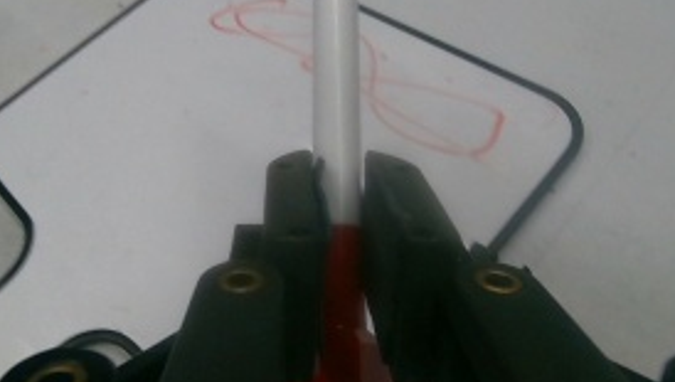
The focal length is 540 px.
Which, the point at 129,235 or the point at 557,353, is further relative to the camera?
the point at 129,235

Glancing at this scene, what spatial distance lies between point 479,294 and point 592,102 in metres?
0.153

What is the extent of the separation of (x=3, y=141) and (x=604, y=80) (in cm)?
24.2

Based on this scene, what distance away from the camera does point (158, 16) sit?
25.0cm

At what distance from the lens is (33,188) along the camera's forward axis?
8.00 inches

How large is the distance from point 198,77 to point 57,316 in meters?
0.110

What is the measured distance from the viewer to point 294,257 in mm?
77

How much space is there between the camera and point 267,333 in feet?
0.201

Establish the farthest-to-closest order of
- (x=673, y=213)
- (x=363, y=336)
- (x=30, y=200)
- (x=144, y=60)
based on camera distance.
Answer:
(x=144, y=60), (x=30, y=200), (x=673, y=213), (x=363, y=336)

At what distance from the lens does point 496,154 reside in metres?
0.187

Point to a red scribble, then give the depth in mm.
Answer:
[375, 87], 209 mm

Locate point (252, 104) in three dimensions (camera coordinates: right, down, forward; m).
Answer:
(-0.035, -0.035, 0.213)

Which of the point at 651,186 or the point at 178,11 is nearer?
the point at 651,186

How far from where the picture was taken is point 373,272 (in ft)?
0.301

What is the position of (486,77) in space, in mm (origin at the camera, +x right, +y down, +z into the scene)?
(55, -43, 205)

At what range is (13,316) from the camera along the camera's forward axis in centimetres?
17.5

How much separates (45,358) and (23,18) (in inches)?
10.72

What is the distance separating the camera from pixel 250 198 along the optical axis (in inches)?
7.46
